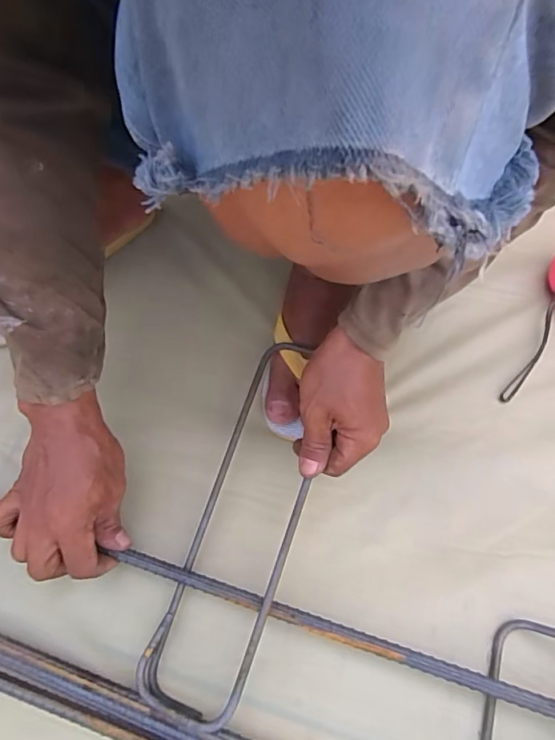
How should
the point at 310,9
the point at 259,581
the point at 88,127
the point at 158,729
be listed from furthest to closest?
the point at 259,581
the point at 158,729
the point at 88,127
the point at 310,9

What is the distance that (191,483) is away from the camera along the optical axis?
0.464 m

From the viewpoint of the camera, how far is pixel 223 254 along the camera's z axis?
0.603 metres

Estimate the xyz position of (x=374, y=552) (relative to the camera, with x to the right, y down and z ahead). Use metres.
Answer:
(0.082, 0.155, 0.437)

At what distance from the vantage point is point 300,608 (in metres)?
0.392

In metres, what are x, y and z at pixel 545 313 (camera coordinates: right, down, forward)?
(0.286, -0.061, 0.549)

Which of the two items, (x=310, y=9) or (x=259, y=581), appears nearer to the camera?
(x=310, y=9)

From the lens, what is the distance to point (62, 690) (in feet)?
1.243

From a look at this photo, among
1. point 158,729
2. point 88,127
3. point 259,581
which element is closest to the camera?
point 88,127

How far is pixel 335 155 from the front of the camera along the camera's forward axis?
115 mm

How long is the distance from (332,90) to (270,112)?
0.022 metres

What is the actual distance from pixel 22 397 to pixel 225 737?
0.282m

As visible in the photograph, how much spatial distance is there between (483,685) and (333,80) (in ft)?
1.344

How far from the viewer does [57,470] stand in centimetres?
37.4

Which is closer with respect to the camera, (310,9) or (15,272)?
(310,9)

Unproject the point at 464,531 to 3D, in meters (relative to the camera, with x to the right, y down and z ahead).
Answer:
(0.167, 0.145, 0.461)

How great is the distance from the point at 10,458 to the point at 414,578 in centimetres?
38.1

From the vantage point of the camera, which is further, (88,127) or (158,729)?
(158,729)

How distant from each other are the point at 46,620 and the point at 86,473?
0.134 meters

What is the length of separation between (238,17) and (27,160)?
23.3 centimetres

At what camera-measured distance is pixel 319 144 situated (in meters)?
0.119

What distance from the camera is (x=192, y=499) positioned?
45.9cm

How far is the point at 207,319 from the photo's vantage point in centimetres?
55.0
